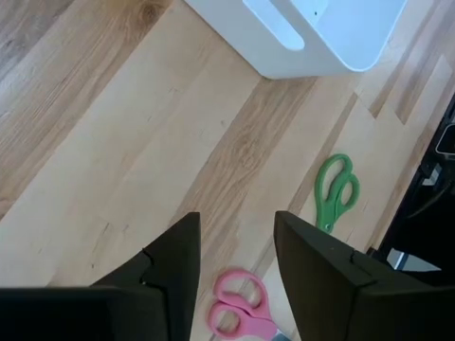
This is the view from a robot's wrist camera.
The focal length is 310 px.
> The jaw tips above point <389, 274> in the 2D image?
yes
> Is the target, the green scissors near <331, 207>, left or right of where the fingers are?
right
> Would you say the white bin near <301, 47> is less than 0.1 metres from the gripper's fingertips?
no
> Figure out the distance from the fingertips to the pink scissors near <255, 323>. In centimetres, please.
19.4 centimetres
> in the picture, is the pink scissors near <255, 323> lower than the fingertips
yes
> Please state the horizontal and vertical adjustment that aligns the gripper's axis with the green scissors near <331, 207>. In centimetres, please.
right 10.2 centimetres, down 7.6 centimetres
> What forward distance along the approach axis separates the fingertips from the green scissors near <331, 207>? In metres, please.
0.170 metres
